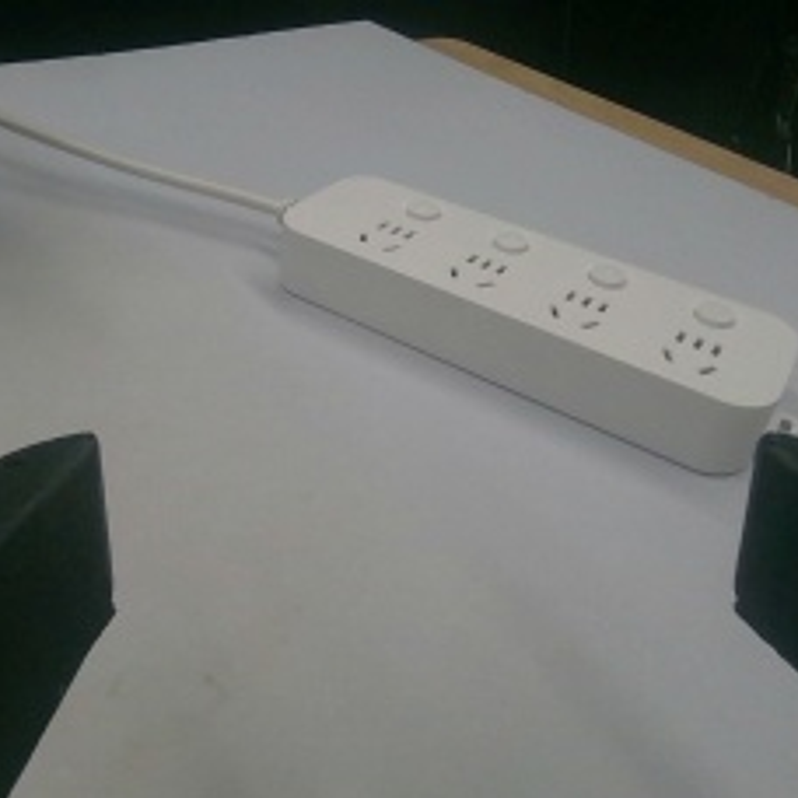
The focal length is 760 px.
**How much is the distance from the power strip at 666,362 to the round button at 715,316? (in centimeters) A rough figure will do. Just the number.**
4

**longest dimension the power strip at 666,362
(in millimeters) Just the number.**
196

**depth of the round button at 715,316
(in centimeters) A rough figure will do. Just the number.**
27

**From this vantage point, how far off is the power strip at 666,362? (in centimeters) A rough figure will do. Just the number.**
25

